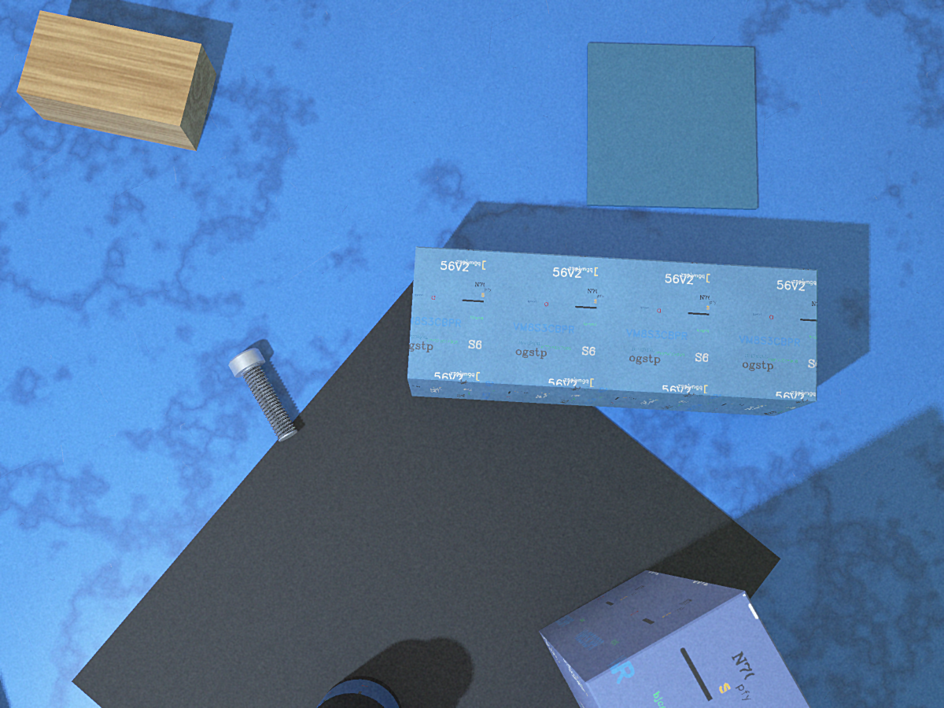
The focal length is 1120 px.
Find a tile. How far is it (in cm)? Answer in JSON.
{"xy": [671, 127], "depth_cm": 65.1}
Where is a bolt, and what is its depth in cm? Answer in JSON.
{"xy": [263, 391], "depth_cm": 60.8}
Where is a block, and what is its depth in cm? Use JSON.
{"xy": [117, 80], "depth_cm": 60.8}
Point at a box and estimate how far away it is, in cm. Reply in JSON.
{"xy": [613, 332], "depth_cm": 55.6}
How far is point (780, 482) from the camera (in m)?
0.623
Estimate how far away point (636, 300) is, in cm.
55.9
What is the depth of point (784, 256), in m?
0.643
